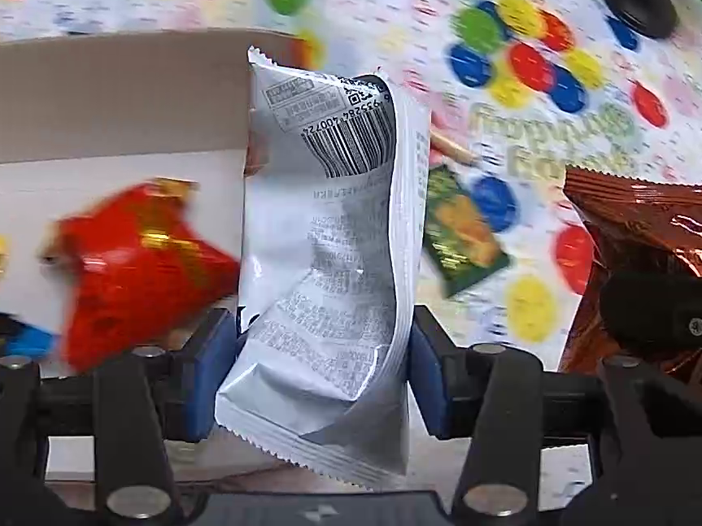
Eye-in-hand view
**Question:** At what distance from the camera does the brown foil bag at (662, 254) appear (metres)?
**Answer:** 0.152

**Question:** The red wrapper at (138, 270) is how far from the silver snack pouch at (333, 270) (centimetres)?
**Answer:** 16.2

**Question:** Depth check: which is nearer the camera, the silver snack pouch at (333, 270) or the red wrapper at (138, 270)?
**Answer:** silver snack pouch

